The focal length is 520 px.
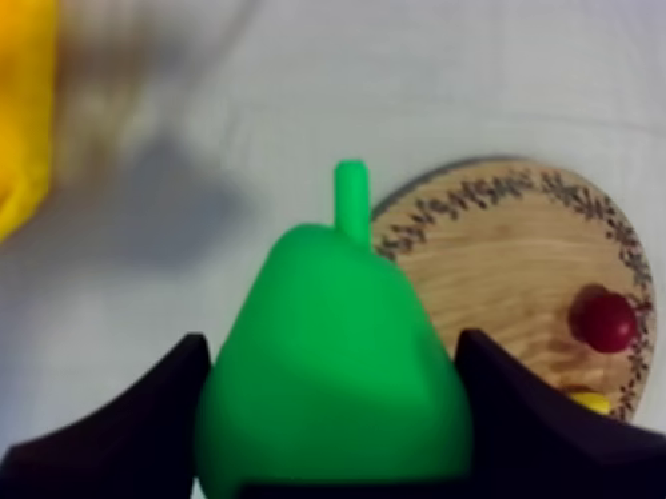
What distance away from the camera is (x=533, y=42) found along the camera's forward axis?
37.9cm

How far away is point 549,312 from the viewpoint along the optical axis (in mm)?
402

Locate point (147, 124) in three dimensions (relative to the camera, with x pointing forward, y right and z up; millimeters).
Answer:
(331, -127, 86)

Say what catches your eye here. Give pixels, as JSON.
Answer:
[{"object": "pear", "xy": [324, 312]}]

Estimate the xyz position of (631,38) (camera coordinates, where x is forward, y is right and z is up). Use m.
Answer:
(0.400, 0.284, 0.201)

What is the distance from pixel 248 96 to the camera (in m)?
0.34

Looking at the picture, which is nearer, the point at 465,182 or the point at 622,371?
the point at 465,182

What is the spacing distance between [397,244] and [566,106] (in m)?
0.19

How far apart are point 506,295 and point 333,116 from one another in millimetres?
192

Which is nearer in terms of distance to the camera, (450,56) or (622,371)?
(450,56)

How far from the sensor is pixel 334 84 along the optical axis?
352mm

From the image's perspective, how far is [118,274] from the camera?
33.8 centimetres

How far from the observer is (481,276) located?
38.5cm

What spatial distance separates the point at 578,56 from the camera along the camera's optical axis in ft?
1.28

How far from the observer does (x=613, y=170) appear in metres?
0.41

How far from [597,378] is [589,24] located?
319mm

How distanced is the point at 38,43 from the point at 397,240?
0.27 meters

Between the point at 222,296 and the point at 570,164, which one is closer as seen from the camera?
the point at 222,296
